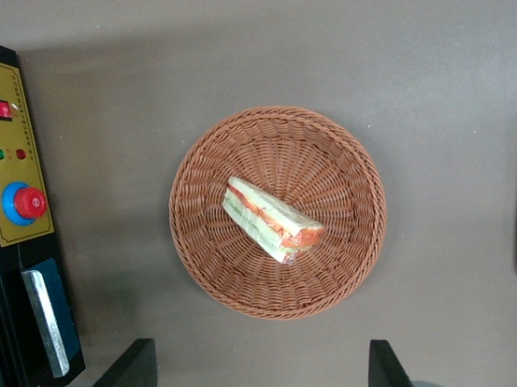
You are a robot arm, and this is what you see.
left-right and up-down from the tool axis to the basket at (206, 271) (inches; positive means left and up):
(4.3, -2.7)
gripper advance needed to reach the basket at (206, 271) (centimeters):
35.3
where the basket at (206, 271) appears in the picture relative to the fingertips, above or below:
above
